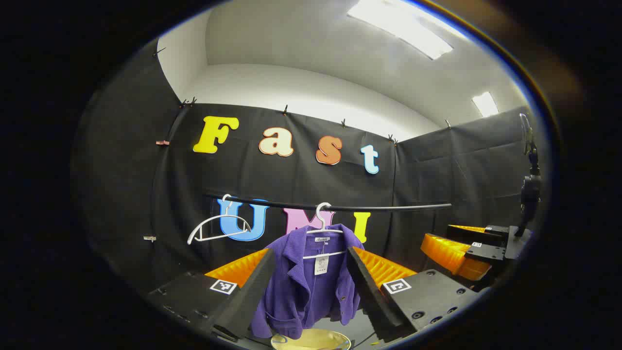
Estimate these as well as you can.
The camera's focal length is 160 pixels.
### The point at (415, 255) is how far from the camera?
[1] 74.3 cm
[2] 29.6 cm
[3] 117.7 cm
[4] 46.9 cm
1

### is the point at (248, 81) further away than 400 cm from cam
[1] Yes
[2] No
2

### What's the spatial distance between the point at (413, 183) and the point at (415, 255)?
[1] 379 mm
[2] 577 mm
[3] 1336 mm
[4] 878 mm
2

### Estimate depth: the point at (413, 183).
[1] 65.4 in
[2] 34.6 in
2

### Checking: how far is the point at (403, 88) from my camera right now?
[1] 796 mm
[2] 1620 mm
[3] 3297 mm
2

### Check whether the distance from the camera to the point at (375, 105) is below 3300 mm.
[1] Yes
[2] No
1

